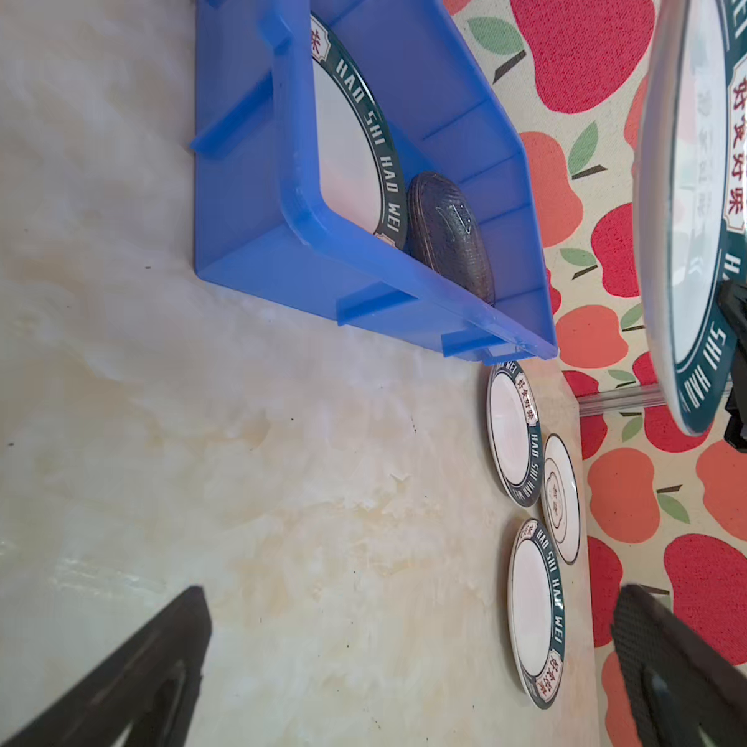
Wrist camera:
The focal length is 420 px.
> Should the gripper go up or down in the onboard camera view so it's aimed squarely at the blue plastic bin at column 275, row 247?
up
> Side of the blue plastic bin with respect to the end effector: left or right?
left
> How much more must the gripper move forward for its fingers to be level with the blue plastic bin (inches)?
approximately 5in
